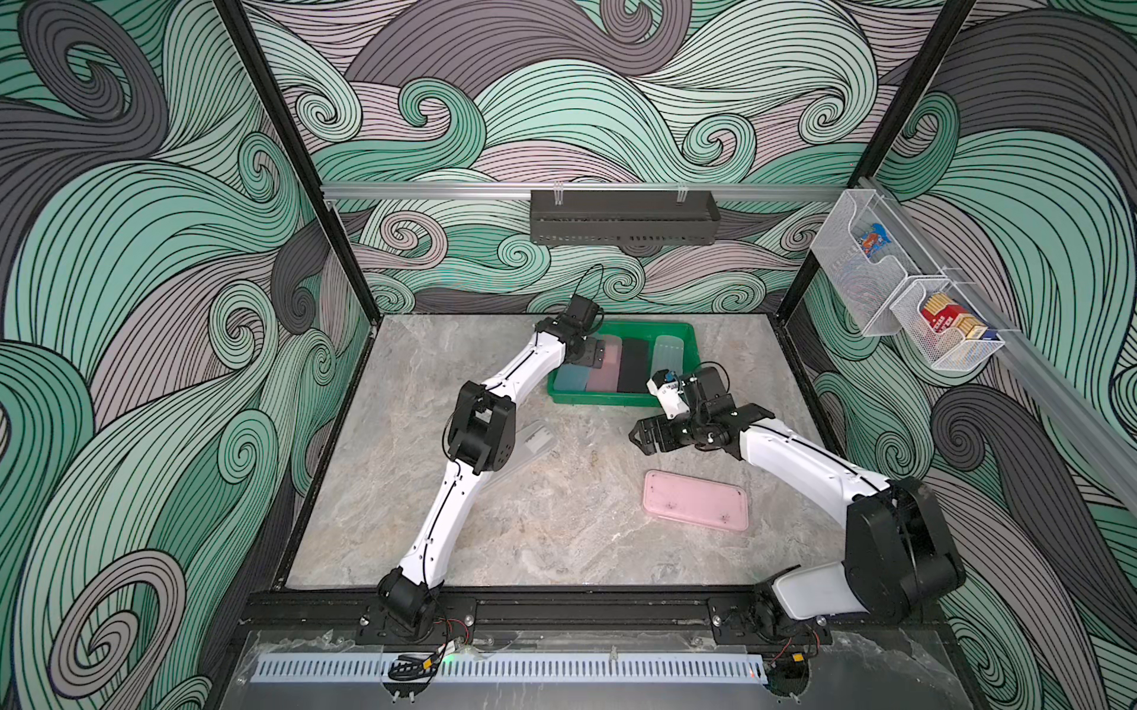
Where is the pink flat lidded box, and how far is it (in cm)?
(720, 505), 85.5 cm
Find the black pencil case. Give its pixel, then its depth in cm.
(634, 364), 110.6 cm
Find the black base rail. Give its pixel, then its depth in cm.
(468, 620), 74.4 cm
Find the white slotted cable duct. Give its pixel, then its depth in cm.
(725, 667), 71.1 cm
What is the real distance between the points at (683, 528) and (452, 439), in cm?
49.6
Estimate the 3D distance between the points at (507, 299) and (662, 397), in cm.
58.7
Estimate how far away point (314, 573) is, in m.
0.804
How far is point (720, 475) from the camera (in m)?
0.929
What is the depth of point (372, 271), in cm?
116.3
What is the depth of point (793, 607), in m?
0.618
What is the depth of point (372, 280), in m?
1.182
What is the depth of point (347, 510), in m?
0.882
